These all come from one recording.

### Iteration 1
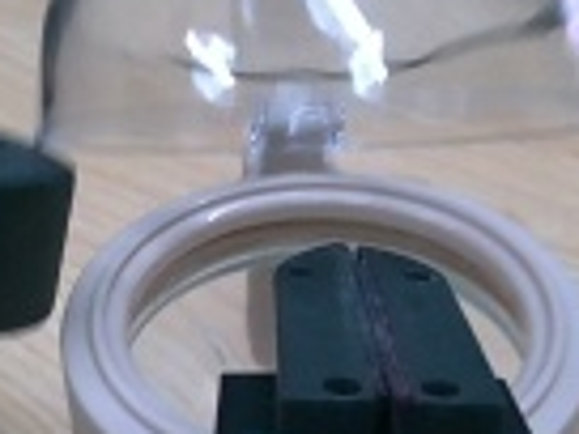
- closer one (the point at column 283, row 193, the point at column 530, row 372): the point at column 530, row 372
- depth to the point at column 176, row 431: 0.112 meters

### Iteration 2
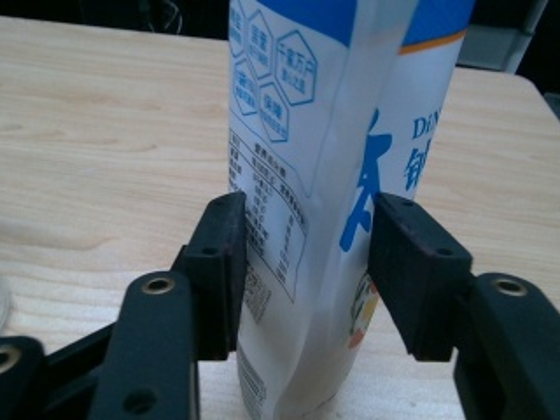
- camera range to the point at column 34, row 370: 0.054 meters
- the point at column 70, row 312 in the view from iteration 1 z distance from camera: 0.139 meters
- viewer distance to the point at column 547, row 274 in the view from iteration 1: 0.145 meters
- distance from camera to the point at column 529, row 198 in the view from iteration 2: 0.268 meters
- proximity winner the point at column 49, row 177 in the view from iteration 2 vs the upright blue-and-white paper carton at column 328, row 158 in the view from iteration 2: the upright blue-and-white paper carton at column 328, row 158 in the view from iteration 2
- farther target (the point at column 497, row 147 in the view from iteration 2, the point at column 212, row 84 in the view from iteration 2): the point at column 212, row 84 in the view from iteration 2
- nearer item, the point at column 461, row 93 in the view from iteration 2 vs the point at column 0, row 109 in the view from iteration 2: the point at column 0, row 109 in the view from iteration 2
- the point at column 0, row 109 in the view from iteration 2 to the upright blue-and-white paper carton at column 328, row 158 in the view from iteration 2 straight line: 0.365 meters
